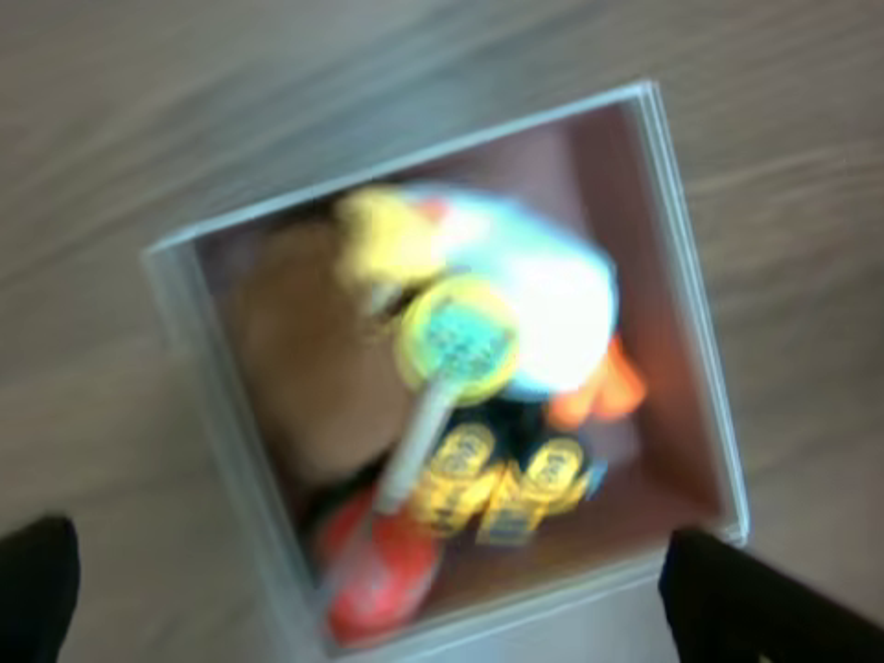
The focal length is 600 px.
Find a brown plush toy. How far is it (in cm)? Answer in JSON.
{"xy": [328, 393], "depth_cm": 24.1}
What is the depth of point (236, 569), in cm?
34.3
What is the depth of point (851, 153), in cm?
31.5
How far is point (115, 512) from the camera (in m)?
0.333
